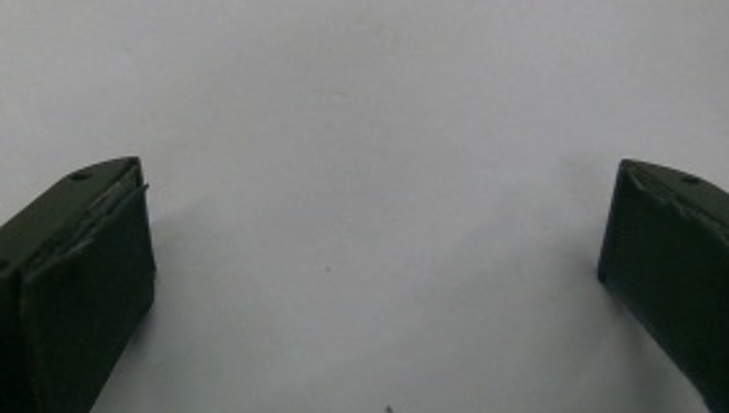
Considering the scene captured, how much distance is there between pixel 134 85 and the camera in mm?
118

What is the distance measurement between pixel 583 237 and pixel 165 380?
0.082 meters

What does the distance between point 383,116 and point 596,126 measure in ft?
0.149

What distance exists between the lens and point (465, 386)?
0.097 metres

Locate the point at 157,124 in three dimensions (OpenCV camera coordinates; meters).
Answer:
(-0.043, -0.017, 0.115)

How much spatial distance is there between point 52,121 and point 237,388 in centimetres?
6.8

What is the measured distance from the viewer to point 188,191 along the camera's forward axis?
4.29 inches

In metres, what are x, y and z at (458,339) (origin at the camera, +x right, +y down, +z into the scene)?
(0.017, 0.024, 0.100)

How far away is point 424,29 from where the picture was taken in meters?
0.129

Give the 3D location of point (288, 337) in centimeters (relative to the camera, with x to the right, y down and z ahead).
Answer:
(-1.4, 2.3, 9.9)

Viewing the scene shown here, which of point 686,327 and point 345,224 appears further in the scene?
point 345,224

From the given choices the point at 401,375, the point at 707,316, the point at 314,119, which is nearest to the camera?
the point at 707,316

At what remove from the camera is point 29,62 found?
0.390 feet

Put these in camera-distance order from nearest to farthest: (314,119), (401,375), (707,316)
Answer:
(707,316) → (401,375) → (314,119)

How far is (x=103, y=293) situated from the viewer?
0.074 meters

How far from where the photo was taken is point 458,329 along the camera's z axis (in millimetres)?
101

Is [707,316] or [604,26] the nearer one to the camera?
[707,316]

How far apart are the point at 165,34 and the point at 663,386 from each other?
12.3 centimetres

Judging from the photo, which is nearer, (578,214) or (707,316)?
(707,316)

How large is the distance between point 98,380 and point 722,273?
79 millimetres

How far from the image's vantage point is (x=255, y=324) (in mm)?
99

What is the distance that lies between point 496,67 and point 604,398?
0.232 ft

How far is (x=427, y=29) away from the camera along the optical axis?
0.422ft
